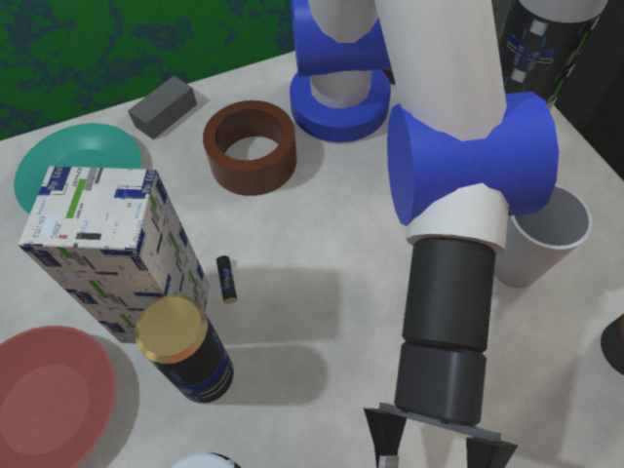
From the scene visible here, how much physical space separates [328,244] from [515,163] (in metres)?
0.242

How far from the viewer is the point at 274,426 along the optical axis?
46.4 centimetres

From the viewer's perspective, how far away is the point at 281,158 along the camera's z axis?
561 mm

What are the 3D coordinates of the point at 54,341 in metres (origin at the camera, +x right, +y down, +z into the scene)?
(-0.248, 0.103, 0.494)

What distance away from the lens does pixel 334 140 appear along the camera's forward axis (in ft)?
2.051

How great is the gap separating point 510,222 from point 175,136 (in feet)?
1.346

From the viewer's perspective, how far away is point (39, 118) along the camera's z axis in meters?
0.892

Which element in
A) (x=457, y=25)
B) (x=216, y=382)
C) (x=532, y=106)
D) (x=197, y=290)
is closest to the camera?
(x=457, y=25)

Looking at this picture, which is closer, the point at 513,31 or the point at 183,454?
the point at 183,454

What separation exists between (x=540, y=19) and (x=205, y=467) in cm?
50.1

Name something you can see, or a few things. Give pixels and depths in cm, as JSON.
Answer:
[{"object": "battery", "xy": [226, 280], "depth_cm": 52.5}, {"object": "can", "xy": [185, 347], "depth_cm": 36.5}]

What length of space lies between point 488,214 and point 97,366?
1.222ft

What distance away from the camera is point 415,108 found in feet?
1.191

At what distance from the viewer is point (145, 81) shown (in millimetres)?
917

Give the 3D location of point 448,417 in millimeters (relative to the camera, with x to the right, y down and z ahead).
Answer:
(91, 123, 343)

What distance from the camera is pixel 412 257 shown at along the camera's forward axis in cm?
38.9

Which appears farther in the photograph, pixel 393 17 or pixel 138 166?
pixel 138 166

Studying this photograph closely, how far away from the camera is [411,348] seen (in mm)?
377
